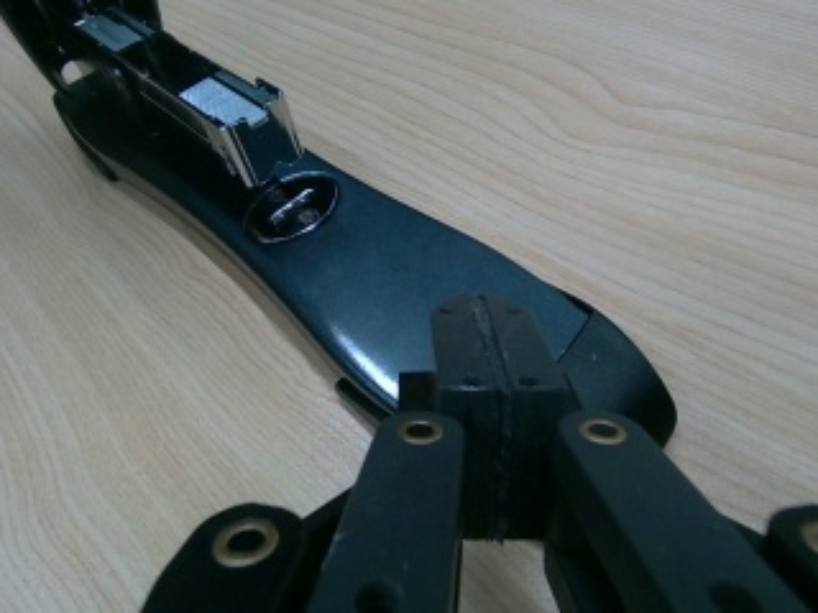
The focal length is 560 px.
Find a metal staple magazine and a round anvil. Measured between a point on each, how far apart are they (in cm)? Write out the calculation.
Metal staple magazine: pixel (221, 108), depth ≈ 13.9 cm
Round anvil: pixel (295, 205), depth ≈ 15.3 cm
Gap across the image ≈ 2.7 cm
Depth gap = 15.3 - 13.9 = 1.4 cm
Total distance = sqrt(gap across the image^2 + depth gap^2) = sqrt(2.7^2 + 1.4^2) = 3.0 cm
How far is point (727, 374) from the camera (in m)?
0.12
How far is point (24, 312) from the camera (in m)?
0.17
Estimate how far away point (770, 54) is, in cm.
19.4
